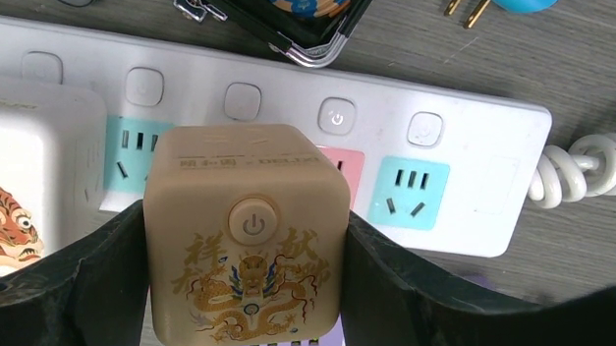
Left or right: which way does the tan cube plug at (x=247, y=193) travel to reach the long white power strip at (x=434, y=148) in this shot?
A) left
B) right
B
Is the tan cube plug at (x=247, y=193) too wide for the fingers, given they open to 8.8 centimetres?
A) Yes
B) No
B
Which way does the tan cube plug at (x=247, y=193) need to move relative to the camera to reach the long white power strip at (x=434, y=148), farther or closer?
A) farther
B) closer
A
